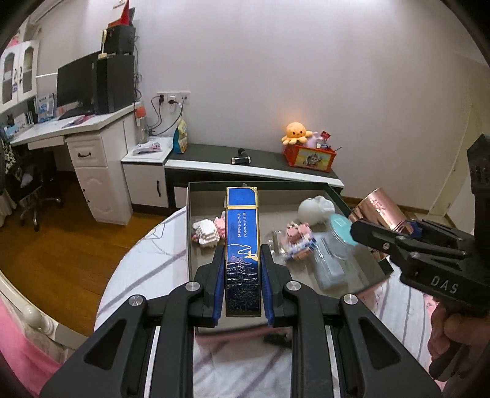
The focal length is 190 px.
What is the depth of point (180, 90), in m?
1.09
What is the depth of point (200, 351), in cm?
15.6
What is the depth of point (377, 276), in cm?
22.1
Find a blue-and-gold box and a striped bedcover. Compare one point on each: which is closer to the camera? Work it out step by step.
Blue-and-gold box: pixel (242, 267), depth ~ 10.2 cm
Striped bedcover: pixel (237, 359), depth ~ 15.4 cm
Compare the depths: 10.2 < 15.4
Closer: blue-and-gold box
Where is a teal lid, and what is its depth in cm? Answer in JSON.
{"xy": [341, 224], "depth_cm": 24.6}
